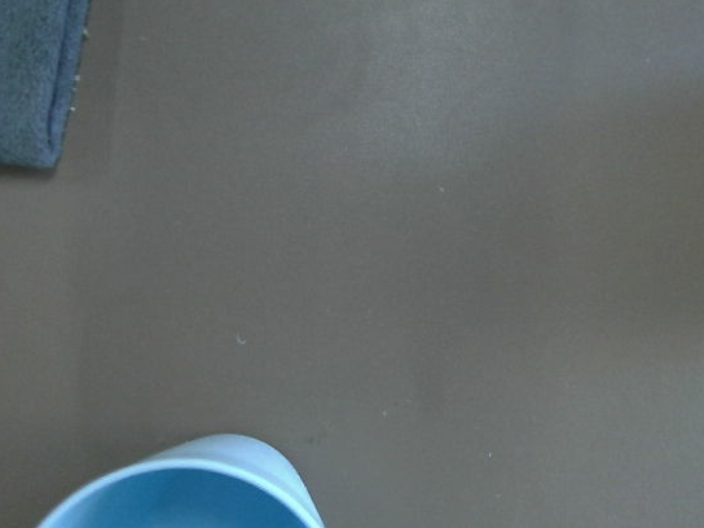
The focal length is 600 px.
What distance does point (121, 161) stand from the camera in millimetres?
216

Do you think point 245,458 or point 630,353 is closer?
point 245,458

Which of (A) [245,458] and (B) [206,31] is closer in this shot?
(A) [245,458]

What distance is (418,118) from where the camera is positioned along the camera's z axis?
0.739ft

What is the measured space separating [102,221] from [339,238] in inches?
3.35

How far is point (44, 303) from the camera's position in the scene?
20.9cm

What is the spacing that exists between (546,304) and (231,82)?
5.62 inches

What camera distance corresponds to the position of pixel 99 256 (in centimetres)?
21.2

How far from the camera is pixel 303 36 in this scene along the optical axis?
22.5 centimetres

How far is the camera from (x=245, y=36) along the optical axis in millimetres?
223

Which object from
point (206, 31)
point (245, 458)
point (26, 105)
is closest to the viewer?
point (245, 458)

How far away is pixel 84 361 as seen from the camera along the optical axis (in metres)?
0.208

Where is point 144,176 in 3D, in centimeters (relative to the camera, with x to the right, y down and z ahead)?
(-7.5, -3.2, 21.6)

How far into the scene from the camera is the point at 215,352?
0.696ft

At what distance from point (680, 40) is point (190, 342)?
219 millimetres

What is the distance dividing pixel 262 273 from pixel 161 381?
52 mm

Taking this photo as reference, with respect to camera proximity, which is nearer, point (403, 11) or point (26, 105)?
point (26, 105)

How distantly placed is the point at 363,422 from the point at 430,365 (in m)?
0.032

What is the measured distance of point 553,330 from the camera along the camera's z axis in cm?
22.2

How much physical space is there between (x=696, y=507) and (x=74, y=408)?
22.7 cm

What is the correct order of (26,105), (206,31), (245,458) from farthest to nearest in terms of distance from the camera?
(206,31), (26,105), (245,458)

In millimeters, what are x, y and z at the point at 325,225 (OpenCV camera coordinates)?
(-10, -14, 219)

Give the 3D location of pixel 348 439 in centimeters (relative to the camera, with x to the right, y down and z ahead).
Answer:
(-0.1, 6.3, 21.3)
